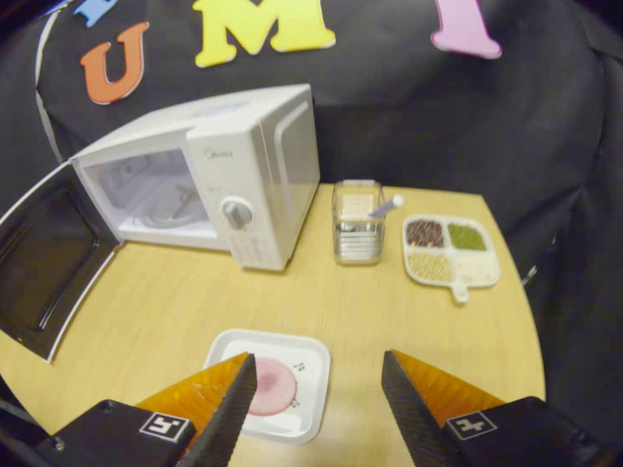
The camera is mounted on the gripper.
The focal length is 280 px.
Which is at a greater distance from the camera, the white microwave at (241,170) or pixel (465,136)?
Pixel (465,136)

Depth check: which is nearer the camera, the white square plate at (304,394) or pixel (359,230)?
The white square plate at (304,394)

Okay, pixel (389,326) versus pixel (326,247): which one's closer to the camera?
Pixel (389,326)

